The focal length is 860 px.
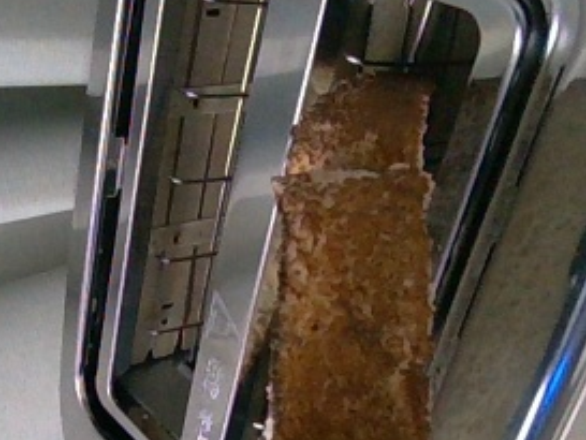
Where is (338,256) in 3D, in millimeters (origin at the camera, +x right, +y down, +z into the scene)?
(4, 4, 87)

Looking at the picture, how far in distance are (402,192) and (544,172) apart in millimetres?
60

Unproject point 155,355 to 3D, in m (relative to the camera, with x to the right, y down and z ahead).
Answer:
(-0.042, 0.041, 0.253)

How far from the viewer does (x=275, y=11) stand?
18.3 cm

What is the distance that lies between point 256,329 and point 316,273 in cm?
11.5

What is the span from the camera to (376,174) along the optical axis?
9.2 cm

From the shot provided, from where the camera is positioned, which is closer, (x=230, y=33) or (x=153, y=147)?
(x=230, y=33)

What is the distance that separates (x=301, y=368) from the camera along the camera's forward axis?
8.2cm

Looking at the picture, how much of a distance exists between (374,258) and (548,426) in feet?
0.275

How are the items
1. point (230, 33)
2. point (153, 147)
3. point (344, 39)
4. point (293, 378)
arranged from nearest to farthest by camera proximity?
point (293, 378) < point (344, 39) < point (230, 33) < point (153, 147)

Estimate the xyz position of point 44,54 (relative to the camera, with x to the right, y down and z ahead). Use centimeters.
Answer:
(-8.5, -5.6, 29.1)

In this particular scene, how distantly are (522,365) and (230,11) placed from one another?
10.1cm

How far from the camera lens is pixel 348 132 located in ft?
0.322

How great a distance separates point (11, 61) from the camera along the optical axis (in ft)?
0.935

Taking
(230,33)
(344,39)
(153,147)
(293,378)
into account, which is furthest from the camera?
(153,147)

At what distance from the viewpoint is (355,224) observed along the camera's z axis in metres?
0.089

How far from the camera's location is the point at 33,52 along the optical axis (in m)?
0.288

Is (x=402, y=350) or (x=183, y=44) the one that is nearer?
(x=402, y=350)

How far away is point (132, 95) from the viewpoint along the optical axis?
22.7 cm

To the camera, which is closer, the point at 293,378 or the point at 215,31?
the point at 293,378

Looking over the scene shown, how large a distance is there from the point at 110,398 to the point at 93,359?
14 mm

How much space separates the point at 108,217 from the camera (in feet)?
0.794

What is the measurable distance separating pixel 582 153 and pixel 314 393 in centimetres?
7.8
